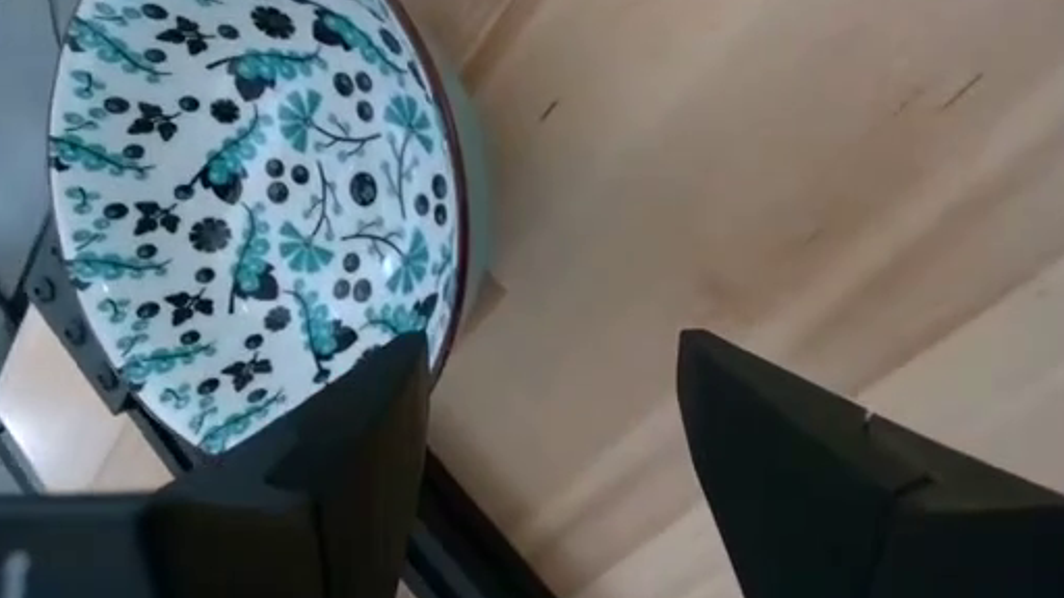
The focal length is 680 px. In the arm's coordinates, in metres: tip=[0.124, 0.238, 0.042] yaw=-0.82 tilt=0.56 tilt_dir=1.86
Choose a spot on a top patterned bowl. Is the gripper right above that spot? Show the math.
Top patterned bowl: at (258, 173)
Where the gripper would land: (659, 308)
Offset right in the picture ~ -0.107 m
Offset up in the picture ~ 0.032 m
Picture right, in the arm's axes = (cos(yaw), sin(yaw)) = (cos(-0.82), sin(-0.82)) = (0.682, -0.731)
Picture up, in the arm's axes = (-sin(yaw), cos(yaw)) = (0.731, 0.682)
Move = offset right * picture right + offset up * picture up = -0.107 * (0.682, -0.731) + 0.032 * (0.731, 0.682) = (-0.050, 0.100) m
New position = tip + move = (0.124, 0.238) + (-0.050, 0.100) = (0.074, 0.338) m
Distance to move = sqrt((-0.050)**2 + 0.100**2) = 0.112 m
Lined up (within 0.02 m)? 0.112 >= 0.02, so no
